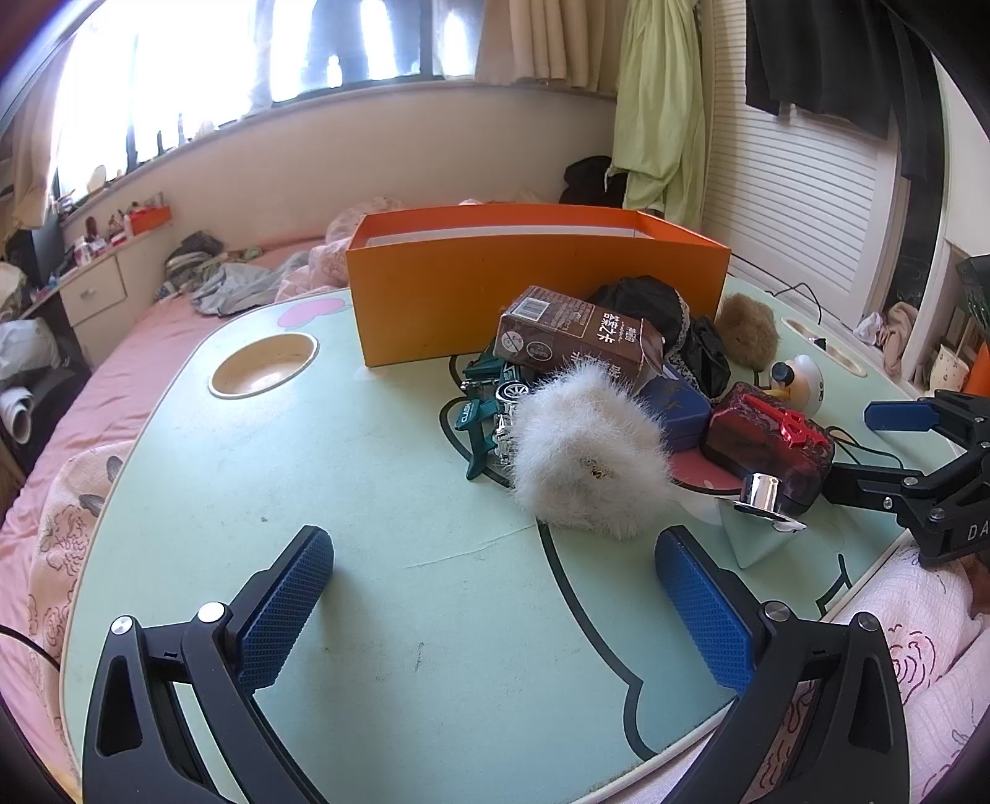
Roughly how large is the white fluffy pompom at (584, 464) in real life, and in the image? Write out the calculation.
Physical span ≈ 4.7 cm
Opposite edges: (533, 514), (642, 409)
Span in the image = √((642 - 533)² + (514 - 409)²) = 151 px
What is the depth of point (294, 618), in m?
0.079
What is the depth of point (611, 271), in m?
0.186
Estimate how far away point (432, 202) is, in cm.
119.4
